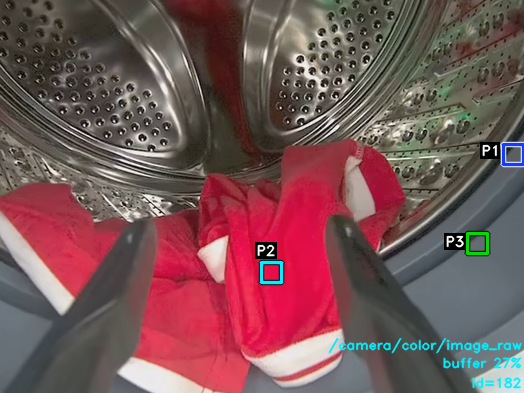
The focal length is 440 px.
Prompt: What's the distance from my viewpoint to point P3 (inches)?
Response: 8.9

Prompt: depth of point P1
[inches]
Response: 8.3

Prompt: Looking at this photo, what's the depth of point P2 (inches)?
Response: 9.4

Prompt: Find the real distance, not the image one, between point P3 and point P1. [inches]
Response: 1.9

